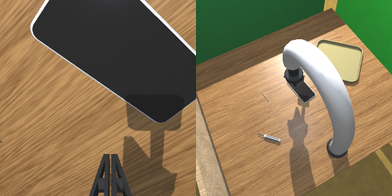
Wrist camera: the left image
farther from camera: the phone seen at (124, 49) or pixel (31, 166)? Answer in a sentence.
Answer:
Checking the phone seen at (124, 49) against pixel (31, 166), the farther from the camera turns out to be pixel (31, 166).
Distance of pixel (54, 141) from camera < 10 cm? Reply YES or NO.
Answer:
NO.
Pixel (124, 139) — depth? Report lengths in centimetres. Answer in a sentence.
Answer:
The estimated depth of pixel (124, 139) from the camera is 24.9 cm.
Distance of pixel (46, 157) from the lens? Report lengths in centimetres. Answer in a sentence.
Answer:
From the viewpoint of this photo, pixel (46, 157) is 27.0 cm away.
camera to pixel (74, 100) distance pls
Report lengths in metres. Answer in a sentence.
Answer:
Pixel (74, 100) has a depth from the camera of 0.217 m.
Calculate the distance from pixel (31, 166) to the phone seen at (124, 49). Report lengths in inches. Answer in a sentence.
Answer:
Pixel (31, 166) and the phone seen at (124, 49) are 7.9 in apart.
